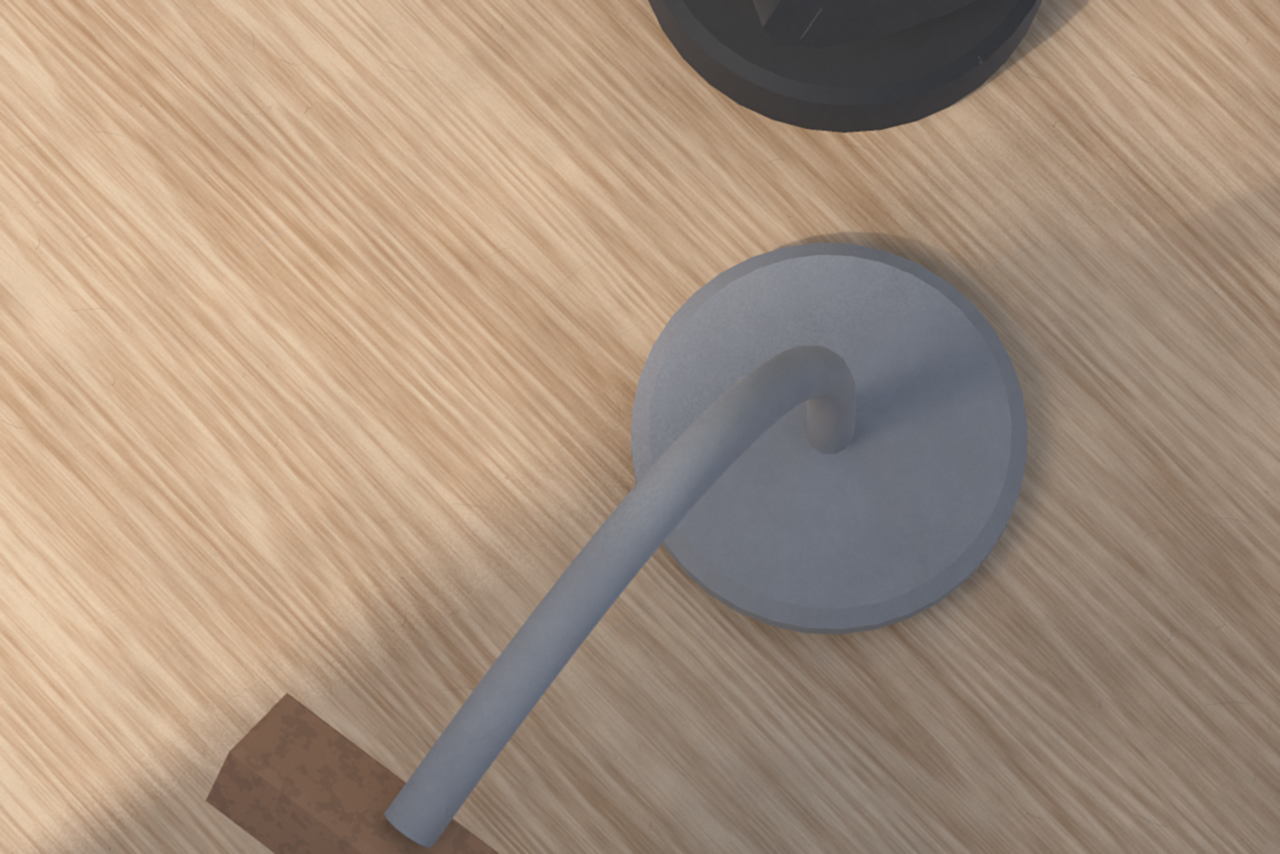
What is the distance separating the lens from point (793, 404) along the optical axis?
1251mm

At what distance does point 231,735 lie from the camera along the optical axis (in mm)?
1421

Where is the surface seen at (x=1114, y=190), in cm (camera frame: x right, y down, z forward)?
(13.9, -6.9, 146.0)

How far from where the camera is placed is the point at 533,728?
1.422 meters

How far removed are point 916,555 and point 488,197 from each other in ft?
0.545

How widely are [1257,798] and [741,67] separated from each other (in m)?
0.256

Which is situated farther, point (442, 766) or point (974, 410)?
point (974, 410)

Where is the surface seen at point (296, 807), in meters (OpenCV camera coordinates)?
(-0.082, 0.091, 1.188)

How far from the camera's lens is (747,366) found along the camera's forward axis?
1428mm

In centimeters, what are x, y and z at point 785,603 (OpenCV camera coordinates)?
(4.1, 5.0, 141.3)

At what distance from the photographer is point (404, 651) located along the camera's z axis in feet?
4.682

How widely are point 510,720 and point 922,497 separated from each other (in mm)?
266

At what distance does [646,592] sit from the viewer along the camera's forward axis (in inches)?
56.35

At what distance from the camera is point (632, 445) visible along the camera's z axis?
1.428 metres

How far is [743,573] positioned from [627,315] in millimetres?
89

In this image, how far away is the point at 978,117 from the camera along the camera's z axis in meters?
1.464

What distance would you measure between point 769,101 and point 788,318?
6.4 centimetres

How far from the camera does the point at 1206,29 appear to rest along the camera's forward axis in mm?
1471

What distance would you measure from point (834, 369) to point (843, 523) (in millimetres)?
132

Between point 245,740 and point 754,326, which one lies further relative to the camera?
point 754,326
